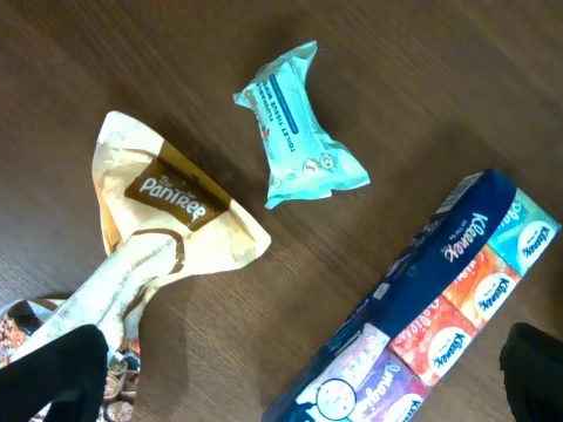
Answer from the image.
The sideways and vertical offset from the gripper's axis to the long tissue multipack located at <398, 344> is 2.2 inches to the right and 5.0 inches down.
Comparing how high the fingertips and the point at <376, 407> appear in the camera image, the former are higher.
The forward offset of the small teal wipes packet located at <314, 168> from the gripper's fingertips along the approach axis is 7.8 inches.
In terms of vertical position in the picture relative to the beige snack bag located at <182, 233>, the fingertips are further down.
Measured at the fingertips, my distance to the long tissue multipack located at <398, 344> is 7.4 inches.
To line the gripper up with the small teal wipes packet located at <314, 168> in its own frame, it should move 0.1 inches to the left and 0.9 inches down.
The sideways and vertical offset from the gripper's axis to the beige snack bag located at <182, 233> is 3.8 inches to the left and 2.4 inches down.
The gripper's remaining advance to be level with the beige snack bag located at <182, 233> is 6.5 inches.
